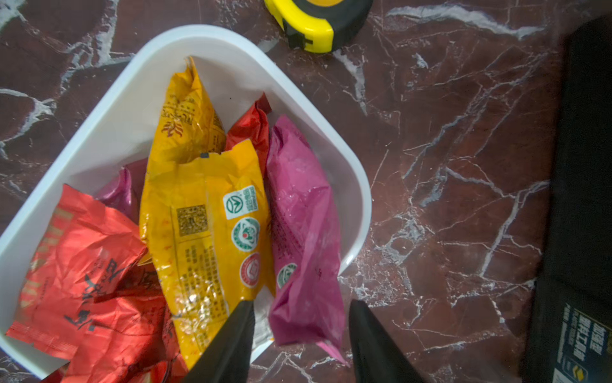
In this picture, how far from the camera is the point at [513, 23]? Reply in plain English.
The depth at the point at [513, 23] is 17.6 centimeters.
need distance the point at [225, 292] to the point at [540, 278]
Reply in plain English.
A straight line from the point at [225, 292] to the point at [540, 278] would be 29.1 centimeters long.
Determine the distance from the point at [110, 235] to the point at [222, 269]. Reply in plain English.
The distance of the point at [110, 235] from the point at [222, 269] is about 8.8 centimeters.
